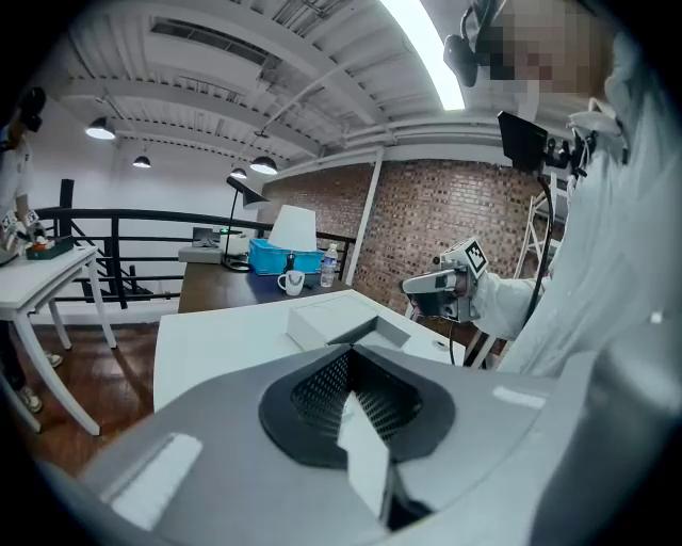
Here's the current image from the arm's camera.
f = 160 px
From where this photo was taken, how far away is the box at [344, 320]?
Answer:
0.41 m.
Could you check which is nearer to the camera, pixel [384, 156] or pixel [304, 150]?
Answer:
Pixel [384, 156].
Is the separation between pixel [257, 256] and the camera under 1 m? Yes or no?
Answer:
Yes.
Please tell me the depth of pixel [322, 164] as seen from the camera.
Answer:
3.13 m.
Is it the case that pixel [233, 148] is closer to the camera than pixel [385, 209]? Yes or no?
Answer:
No.
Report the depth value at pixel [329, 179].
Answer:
2.98 m.
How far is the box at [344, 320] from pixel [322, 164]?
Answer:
3.70 m.
